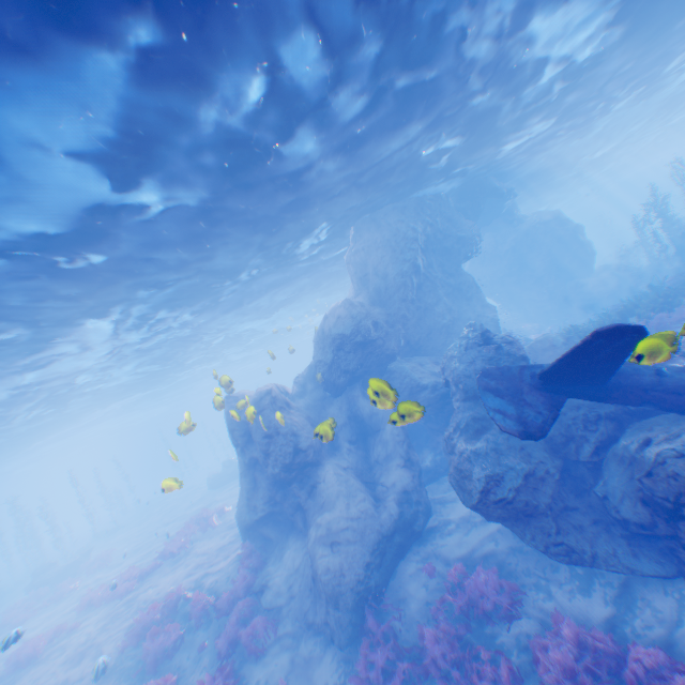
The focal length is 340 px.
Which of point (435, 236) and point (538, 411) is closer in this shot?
point (538, 411)

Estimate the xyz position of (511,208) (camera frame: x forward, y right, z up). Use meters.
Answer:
(28.23, 13.90, 11.07)

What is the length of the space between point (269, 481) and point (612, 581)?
11.2m

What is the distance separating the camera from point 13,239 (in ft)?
29.8

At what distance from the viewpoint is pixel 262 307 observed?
28391 mm

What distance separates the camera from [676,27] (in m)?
15.1

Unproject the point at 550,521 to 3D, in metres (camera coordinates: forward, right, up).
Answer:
(8.63, 5.25, -4.52)

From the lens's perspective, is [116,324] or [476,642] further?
[116,324]

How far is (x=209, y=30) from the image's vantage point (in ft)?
21.2

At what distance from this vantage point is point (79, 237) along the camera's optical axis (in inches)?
400

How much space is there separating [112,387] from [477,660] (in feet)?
109

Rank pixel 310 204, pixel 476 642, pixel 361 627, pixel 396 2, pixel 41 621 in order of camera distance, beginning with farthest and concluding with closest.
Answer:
pixel 41 621 → pixel 310 204 → pixel 361 627 → pixel 476 642 → pixel 396 2

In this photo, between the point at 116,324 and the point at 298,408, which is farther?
the point at 116,324

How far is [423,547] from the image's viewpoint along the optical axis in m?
11.8

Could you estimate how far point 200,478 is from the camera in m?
44.7

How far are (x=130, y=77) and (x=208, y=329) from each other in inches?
851

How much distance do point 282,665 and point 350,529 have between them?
13.9 ft

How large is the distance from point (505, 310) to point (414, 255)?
20.3m

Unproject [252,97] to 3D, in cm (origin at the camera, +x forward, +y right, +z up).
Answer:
(833, -220, 595)

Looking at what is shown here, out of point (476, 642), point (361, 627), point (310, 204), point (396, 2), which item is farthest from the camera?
point (310, 204)

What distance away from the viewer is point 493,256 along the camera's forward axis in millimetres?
31391

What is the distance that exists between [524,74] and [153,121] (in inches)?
529

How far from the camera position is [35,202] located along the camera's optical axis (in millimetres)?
8312
